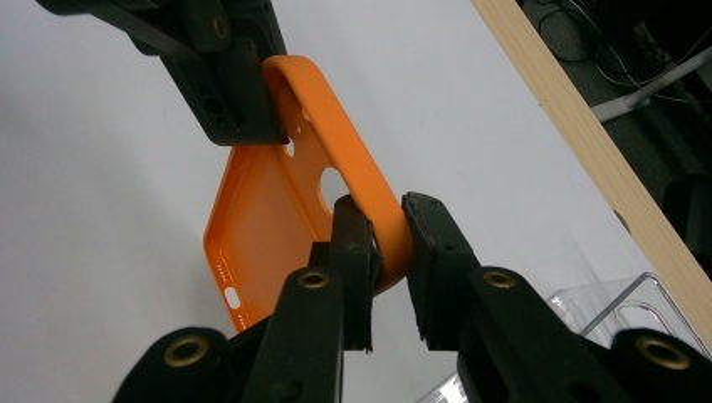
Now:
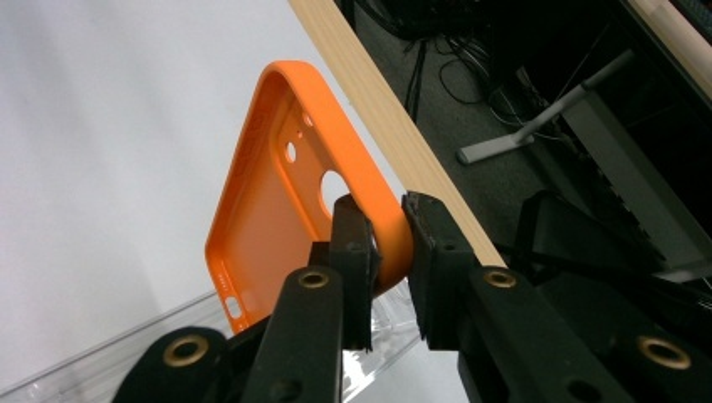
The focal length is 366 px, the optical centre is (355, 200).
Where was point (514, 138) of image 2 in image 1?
[628, 102]
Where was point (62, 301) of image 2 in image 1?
hidden
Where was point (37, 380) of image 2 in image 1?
out of view
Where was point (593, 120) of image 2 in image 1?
out of view
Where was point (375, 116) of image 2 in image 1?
[557, 114]
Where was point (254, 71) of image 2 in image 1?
[437, 71]
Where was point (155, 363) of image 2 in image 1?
on the gripper
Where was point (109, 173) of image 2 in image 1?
hidden
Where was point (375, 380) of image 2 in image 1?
out of view
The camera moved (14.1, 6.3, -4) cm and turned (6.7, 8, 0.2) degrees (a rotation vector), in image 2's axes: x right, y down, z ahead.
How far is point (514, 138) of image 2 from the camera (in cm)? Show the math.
In image 1: (628, 102)
Lens distortion: small
With the camera's turn undone = (628, 102) rotated by (-6.7, -8, -0.2) degrees = (550, 152)
Parallax in x = 550 - 514 = 36 px
Pixels from centre = 550 - 355 = 195 px
Depth = (focal length * move right - pixels from centre * move ahead) / parallax = (366 * 14.1 - 195 * (-4)) / 36 = (5160.6 - (-780)) / 36 = 5940.6 / 36 = 165.0 cm
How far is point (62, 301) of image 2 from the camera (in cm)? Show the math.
In image 1: hidden, so can't triangulate
Estimated depth ~ 25.0 cm
